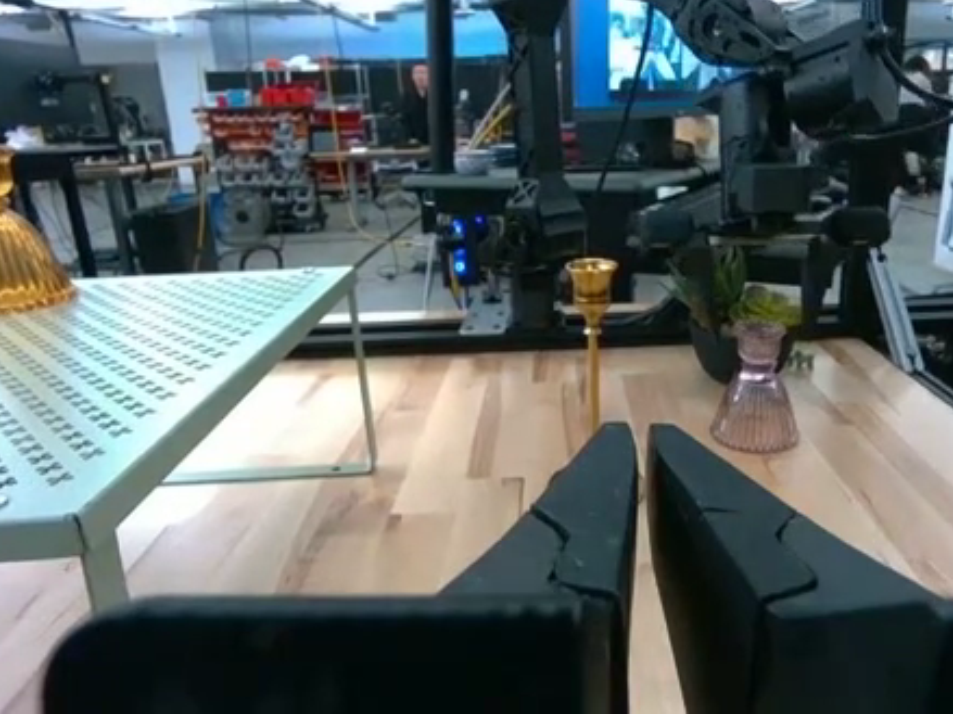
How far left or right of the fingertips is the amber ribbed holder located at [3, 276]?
Roughly 31.9 cm to the left.

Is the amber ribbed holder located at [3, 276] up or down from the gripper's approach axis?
In the tool frame, the vertical direction toward the amber ribbed holder located at [3, 276] is down.

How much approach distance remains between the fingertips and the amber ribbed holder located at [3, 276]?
26.3 cm forward.

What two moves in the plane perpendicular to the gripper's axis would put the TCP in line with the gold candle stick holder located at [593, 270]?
Shift 0.2 cm to the left and 5.1 cm down.

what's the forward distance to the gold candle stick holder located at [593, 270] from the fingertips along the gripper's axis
29.6 cm more.

